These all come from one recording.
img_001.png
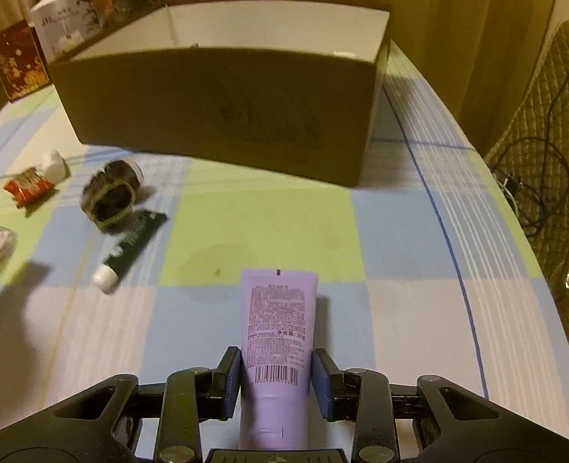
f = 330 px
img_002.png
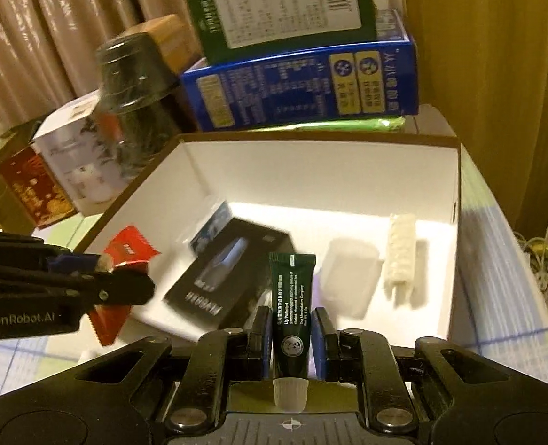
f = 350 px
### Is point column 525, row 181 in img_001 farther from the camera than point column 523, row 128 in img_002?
Yes.

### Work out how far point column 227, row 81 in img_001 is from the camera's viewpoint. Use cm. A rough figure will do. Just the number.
25

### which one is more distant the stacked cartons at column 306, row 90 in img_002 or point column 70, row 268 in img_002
stacked cartons at column 306, row 90 in img_002

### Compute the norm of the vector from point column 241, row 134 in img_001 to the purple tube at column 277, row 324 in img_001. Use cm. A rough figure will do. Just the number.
19

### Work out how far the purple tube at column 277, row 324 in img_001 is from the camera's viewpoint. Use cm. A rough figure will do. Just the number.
14

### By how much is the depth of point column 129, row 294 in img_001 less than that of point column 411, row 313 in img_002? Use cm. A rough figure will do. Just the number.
8

